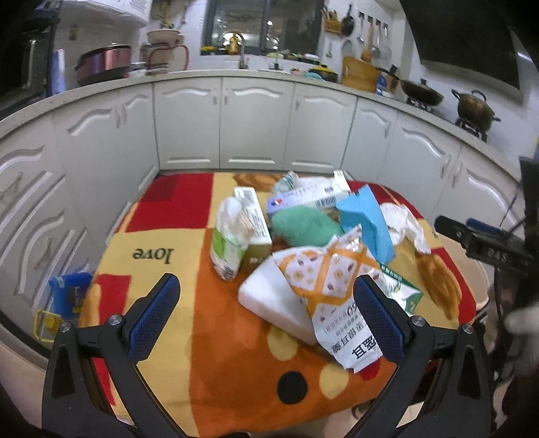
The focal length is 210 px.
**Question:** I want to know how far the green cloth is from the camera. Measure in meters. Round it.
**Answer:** 0.24 metres

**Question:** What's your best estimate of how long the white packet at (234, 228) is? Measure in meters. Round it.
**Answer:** 0.08 metres

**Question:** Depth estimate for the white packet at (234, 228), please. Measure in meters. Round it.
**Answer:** 0.19 metres

